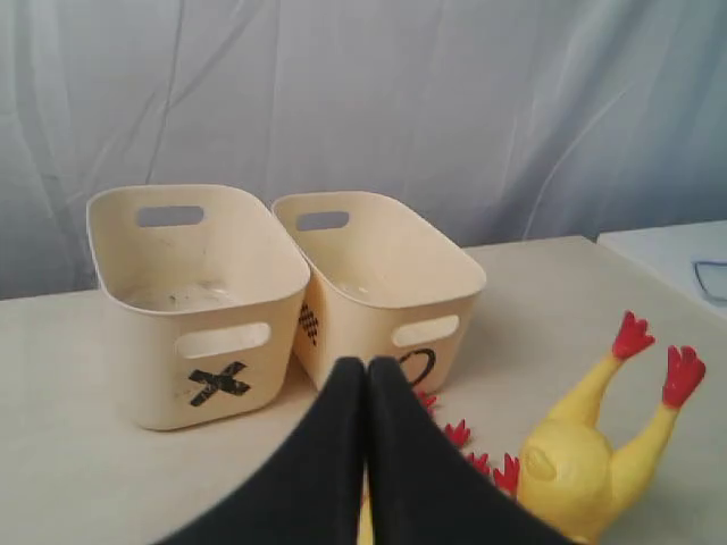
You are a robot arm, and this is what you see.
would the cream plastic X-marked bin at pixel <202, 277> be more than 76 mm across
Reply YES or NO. YES
